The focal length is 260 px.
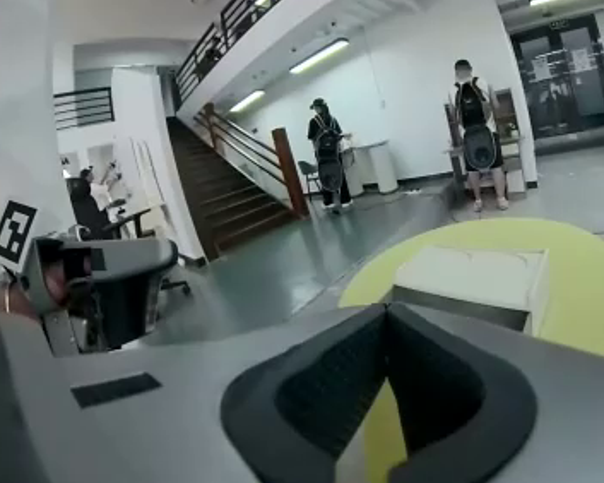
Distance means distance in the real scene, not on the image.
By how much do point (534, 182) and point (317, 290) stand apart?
2.897m

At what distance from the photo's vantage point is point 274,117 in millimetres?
5315

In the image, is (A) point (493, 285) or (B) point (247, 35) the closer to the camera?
(A) point (493, 285)

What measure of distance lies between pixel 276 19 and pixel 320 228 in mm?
2783

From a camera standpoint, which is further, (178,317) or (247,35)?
(247,35)

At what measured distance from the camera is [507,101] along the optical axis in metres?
1.995

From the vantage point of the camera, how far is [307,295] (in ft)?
5.442

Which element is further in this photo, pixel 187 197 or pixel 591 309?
pixel 187 197

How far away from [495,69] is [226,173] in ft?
14.597

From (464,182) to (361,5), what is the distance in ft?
9.296

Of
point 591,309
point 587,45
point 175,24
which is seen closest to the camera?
point 591,309

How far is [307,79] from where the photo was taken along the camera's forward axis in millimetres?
4298

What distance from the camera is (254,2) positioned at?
304.8 cm

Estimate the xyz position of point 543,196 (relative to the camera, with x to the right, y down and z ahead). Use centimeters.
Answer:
(257.9, -36.1, 197.2)

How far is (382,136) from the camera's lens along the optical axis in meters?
3.638

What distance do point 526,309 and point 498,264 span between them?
12.1 cm

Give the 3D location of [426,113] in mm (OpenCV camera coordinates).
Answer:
(1668, -1744, 2953)

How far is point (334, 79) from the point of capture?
3865 millimetres

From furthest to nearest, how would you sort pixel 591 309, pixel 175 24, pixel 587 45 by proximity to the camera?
pixel 175 24
pixel 587 45
pixel 591 309

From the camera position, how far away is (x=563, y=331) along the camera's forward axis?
0.251m

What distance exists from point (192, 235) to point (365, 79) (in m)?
3.273

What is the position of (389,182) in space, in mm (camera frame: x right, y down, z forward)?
(1226, -825, 3472)

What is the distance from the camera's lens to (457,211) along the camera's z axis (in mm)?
2591
